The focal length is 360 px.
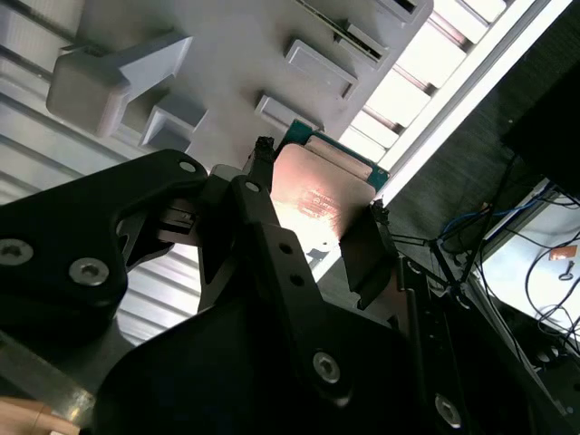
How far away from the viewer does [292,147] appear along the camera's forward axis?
0.134m

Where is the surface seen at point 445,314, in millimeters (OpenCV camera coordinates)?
(43, 27, 98)

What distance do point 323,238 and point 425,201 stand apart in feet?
4.215

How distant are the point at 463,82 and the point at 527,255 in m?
1.256

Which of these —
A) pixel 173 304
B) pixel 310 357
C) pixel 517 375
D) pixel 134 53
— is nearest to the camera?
pixel 310 357

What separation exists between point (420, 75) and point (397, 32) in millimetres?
42

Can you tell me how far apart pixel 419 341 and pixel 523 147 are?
1.246 m

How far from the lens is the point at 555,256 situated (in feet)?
4.220

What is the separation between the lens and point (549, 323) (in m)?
1.496

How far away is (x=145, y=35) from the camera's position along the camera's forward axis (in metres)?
0.270

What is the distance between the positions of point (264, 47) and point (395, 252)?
0.688ft

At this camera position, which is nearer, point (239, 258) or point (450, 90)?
point (239, 258)

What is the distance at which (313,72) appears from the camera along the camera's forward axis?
274mm

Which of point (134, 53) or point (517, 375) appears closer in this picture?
point (517, 375)

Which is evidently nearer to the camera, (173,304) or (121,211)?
(121,211)

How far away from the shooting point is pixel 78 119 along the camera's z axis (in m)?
0.163

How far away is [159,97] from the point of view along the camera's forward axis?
295 millimetres

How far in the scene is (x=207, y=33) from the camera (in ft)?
0.880

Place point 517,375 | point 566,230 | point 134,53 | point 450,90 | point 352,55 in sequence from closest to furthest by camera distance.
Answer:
point 517,375
point 134,53
point 352,55
point 450,90
point 566,230

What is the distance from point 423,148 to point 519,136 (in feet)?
3.365

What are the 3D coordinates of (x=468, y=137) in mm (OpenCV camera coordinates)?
(603, -263, 1193)

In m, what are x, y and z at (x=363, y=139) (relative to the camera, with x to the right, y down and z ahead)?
(0.067, -0.068, 0.319)

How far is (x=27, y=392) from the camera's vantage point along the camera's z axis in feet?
0.198
